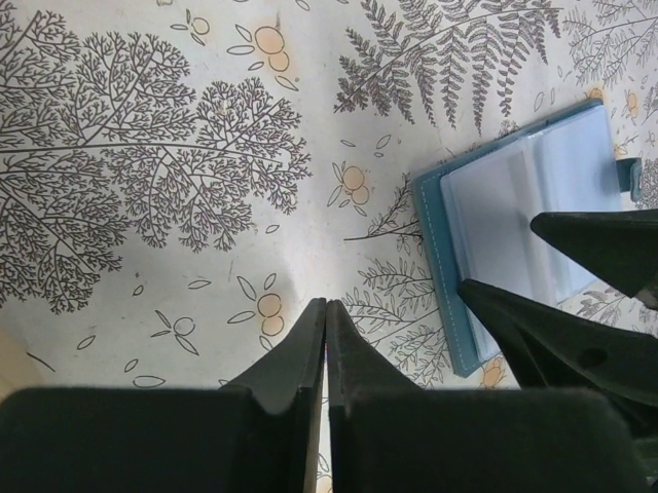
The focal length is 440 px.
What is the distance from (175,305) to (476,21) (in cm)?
18.7

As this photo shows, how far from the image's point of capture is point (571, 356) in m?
0.137

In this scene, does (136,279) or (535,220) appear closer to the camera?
(136,279)

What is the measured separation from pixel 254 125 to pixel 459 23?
0.116 m

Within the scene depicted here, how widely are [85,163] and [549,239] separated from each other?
0.650ft

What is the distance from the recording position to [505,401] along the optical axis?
0.033 meters

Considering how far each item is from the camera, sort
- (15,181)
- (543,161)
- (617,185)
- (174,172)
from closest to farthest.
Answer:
(15,181)
(174,172)
(543,161)
(617,185)

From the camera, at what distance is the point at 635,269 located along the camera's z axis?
183 millimetres

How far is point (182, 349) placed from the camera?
150mm

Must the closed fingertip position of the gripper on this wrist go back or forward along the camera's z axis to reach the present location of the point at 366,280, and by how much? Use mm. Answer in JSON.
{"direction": "forward", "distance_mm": 38}

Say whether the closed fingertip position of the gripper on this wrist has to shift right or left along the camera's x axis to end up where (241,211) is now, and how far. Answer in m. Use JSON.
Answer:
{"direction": "left", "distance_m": 0.030}

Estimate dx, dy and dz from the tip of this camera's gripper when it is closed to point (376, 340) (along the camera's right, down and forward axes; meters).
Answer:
(0.022, 0.021, 0.043)

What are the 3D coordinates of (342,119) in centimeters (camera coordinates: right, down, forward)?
(0.6, -5.0, 17.6)

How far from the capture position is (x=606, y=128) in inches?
9.83

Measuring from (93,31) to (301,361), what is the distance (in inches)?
4.54

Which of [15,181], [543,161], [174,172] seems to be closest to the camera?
[15,181]

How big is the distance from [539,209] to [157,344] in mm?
191

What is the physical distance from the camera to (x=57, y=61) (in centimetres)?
12.7

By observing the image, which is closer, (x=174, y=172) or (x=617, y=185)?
(x=174, y=172)

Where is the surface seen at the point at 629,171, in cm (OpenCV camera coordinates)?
(17.3, -4.3, 25.1)

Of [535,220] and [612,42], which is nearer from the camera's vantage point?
[535,220]

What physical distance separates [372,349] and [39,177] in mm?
106

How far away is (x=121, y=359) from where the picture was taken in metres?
0.140

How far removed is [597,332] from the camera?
138 mm

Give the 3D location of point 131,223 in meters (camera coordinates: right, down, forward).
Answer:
(-0.062, -0.007, 0.139)

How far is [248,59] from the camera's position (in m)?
0.155

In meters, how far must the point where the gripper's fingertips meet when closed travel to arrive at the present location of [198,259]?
0.046
